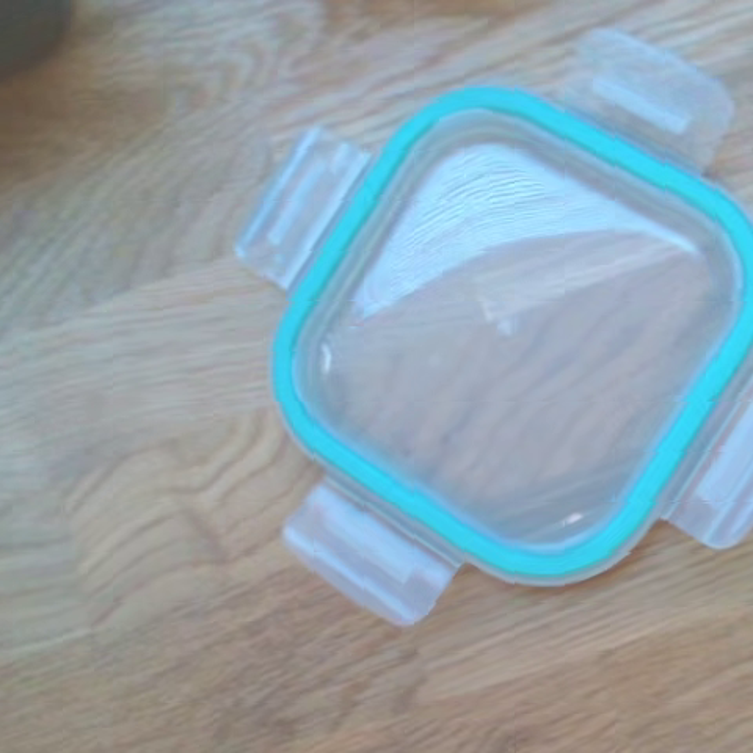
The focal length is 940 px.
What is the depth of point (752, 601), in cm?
26.1
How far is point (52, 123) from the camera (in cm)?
33.1
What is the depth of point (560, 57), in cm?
29.5
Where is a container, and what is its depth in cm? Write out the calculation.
Location: (527, 320)
Opposite edges: (441, 97), (585, 578)
Size in the image = sqrt((585 - 441)^2 + (578 - 97)^2) = 502 px
Physical size: about 15.2 cm
Depth = focal length * physical size / size in the image = 940 * 15.2 / 502 = 28.5 cm
